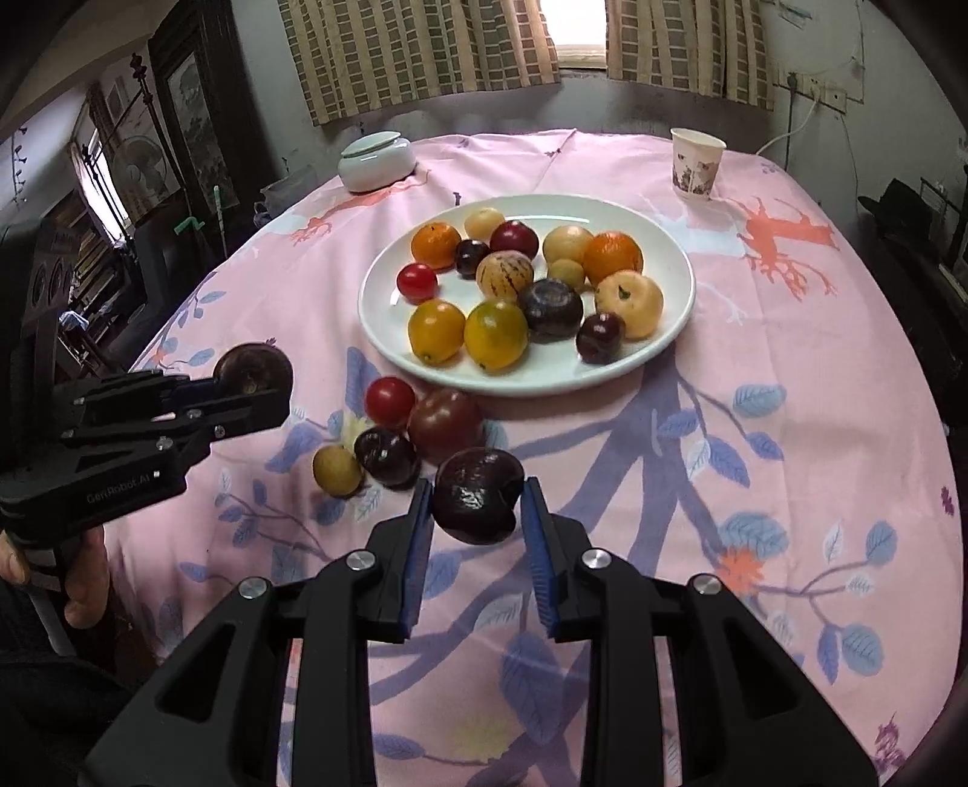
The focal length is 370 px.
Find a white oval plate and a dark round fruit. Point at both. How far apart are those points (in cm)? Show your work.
White oval plate: at (549, 367), depth ≈ 22.7 cm
Dark round fruit: at (478, 485), depth ≈ 11.2 cm
Difference in the image plane ≈ 6.2 cm
Depth difference = 22.7 - 11.2 = 11.5 cm
Total distance = sqrt(difference in the image plane^2 + depth difference^2) = sqrt(6.2^2 + 11.5^2) = 13.1 cm
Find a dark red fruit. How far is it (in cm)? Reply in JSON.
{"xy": [512, 236], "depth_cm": 27.6}
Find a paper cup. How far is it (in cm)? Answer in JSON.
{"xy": [697, 154], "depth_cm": 31.1}
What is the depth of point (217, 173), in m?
1.162
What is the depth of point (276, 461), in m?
0.223
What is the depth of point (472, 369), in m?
0.235
